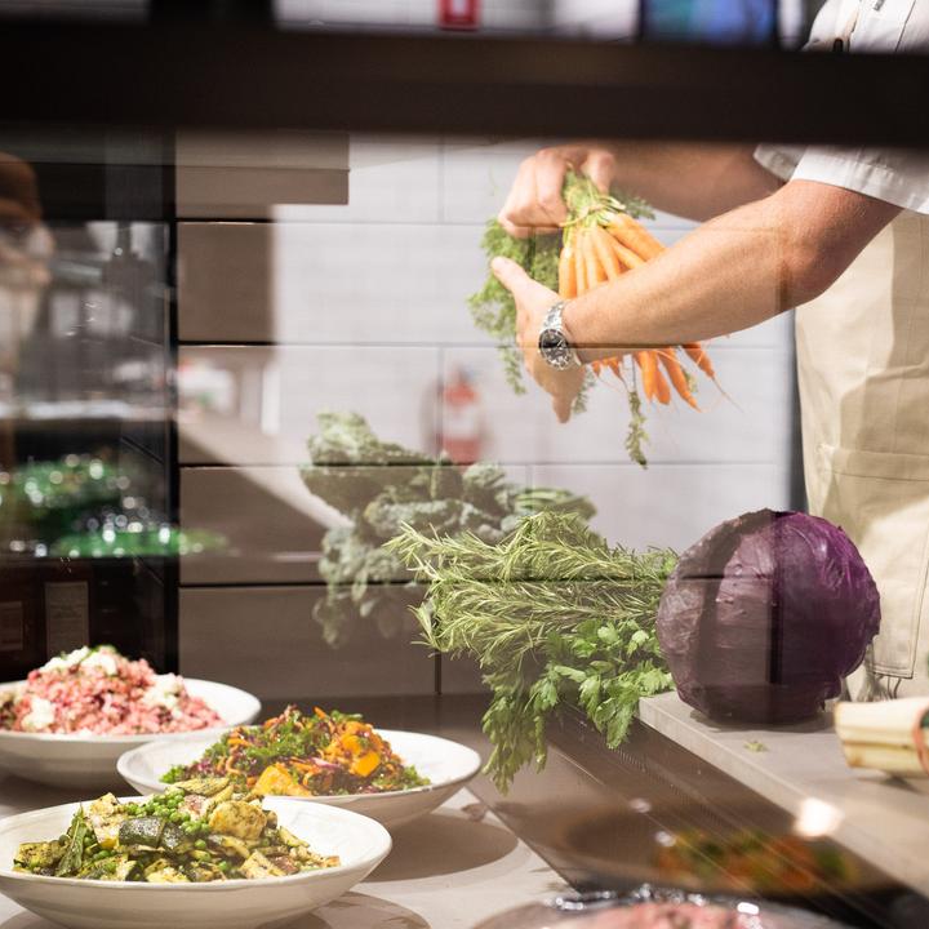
distance camera the purple cabbage
Measure in feet.
Answer:
6.0 feet
what's the real distance the white ceramic bowl @ (179, 899) to the white plate @ (374, 805)
Measure in feet.
Answer:
0.6 feet
What distance separates the bunch of carrots @ (605, 263) from the camera, in feet?
Answer:
6.1 feet
How much distance separates the camera from the white ceramic bowl @ (179, 899), in feet?
Answer:
5.9 feet
Let me know the depth of the white plate @ (374, 805). Measure in feet.
Answer:
6.2 feet
